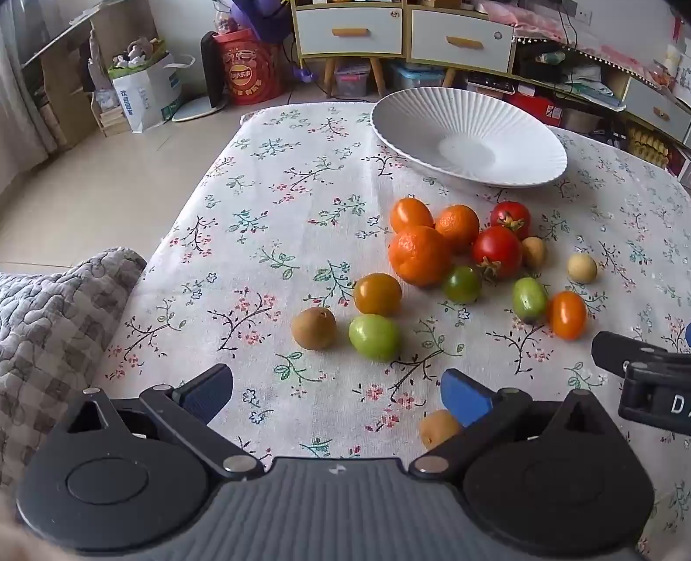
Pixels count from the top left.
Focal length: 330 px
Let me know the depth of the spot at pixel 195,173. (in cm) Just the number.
92.5
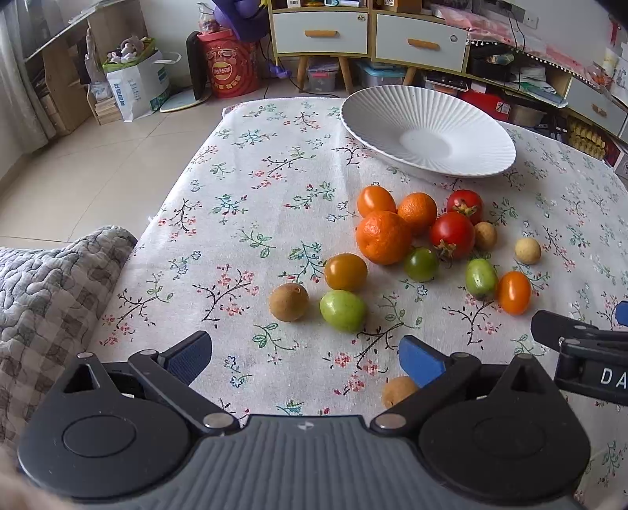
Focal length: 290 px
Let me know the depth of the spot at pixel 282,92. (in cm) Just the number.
111.0
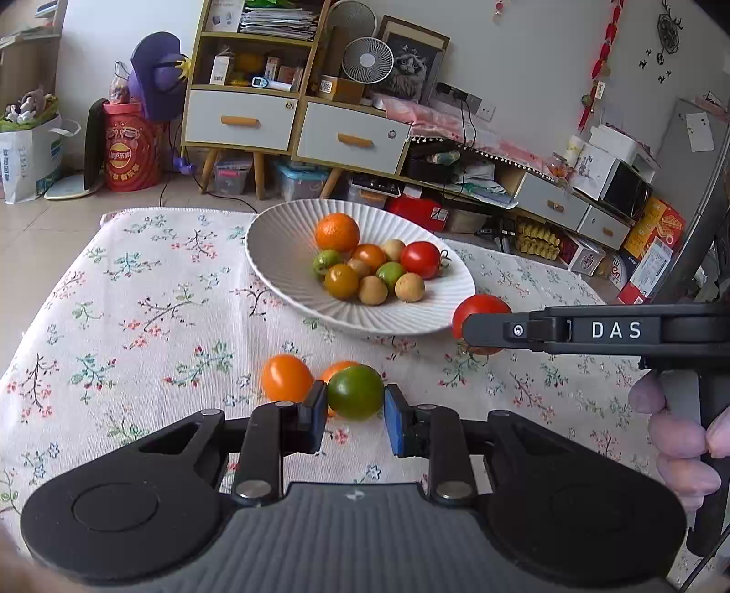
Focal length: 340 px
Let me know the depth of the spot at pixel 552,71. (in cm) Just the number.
110.1
